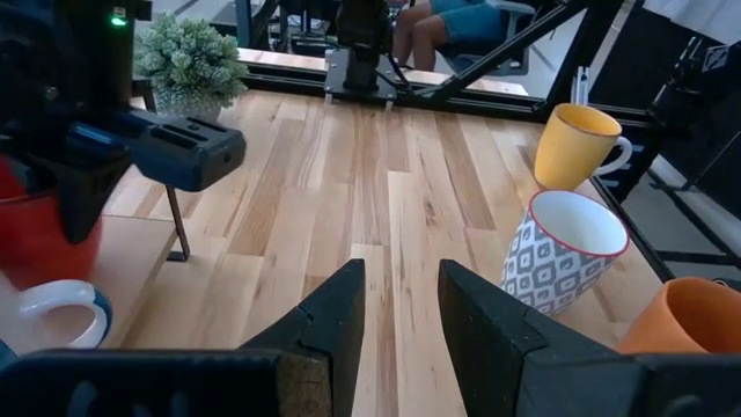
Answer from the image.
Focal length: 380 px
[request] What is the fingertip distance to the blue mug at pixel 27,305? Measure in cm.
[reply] 18.9 cm from the fingertips.
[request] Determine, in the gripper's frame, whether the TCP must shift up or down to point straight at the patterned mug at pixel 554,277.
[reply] The gripper should go down.
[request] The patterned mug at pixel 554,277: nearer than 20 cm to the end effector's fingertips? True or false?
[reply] False.
